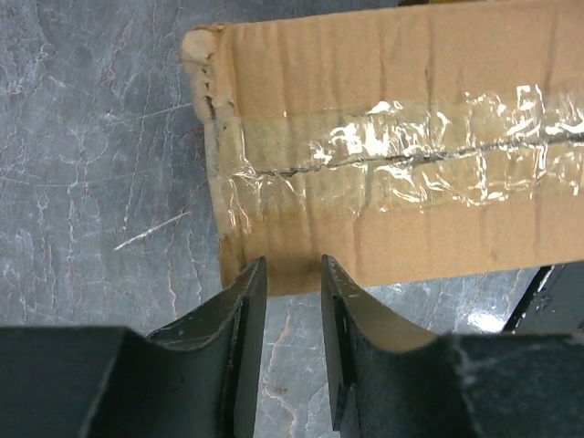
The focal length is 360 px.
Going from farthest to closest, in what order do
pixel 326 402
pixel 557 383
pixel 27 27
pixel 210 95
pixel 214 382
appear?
pixel 326 402 > pixel 27 27 > pixel 210 95 > pixel 214 382 > pixel 557 383

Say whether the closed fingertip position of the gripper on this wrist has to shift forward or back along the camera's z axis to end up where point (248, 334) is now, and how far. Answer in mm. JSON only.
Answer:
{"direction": "back", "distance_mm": 53}

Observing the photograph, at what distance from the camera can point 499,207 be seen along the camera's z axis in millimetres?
153

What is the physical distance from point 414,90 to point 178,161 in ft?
0.615

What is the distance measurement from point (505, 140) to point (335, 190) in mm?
75

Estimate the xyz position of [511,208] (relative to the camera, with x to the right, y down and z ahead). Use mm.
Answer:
(92, -5, 153)

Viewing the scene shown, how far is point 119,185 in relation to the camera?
272 mm

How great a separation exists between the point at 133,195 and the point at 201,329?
0.227 meters

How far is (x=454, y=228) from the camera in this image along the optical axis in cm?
15.4

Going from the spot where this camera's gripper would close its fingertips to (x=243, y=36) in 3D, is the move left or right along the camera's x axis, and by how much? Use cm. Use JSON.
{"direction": "left", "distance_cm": 2.0}

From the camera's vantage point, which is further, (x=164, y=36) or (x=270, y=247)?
(x=164, y=36)

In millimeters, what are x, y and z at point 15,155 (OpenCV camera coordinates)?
(-209, -48, 262)

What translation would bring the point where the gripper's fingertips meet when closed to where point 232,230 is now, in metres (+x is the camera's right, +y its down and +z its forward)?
(-0.027, -0.014, 0.008)

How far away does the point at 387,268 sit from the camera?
0.156m

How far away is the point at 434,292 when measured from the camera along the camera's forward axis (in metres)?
0.307

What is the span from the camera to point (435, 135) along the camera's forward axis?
0.148m

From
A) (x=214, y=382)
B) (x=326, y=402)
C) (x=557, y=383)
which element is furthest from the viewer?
(x=326, y=402)

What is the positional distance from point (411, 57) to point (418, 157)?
1.56 inches

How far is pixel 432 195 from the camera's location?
15.3 centimetres

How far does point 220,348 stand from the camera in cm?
6.8

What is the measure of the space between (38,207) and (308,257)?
0.235 metres

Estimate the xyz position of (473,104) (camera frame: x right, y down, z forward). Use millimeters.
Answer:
(72, -48, 146)

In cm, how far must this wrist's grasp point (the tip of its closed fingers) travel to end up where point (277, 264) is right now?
1.1

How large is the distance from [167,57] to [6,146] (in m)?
0.136

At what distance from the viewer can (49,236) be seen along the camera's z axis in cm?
27.6

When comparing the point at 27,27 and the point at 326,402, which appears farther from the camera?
the point at 326,402

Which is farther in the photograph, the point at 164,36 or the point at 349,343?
the point at 164,36
